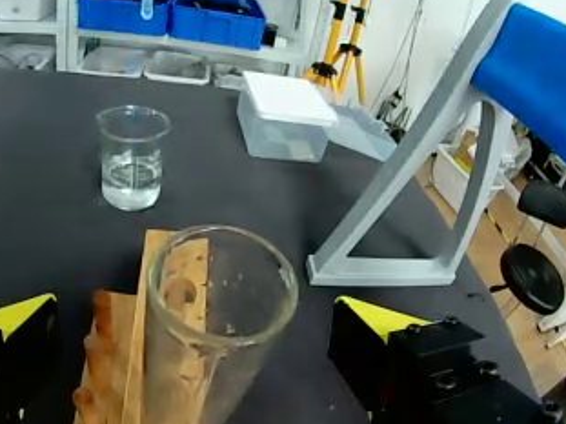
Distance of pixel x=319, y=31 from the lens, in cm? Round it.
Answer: 163 cm
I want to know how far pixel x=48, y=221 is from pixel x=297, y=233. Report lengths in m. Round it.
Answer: 0.24 m
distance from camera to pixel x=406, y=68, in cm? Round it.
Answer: 237 cm
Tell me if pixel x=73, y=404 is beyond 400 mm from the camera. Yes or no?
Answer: no
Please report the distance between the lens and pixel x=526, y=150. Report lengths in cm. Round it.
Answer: 254 cm
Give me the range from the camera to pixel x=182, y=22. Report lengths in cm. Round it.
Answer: 145 cm
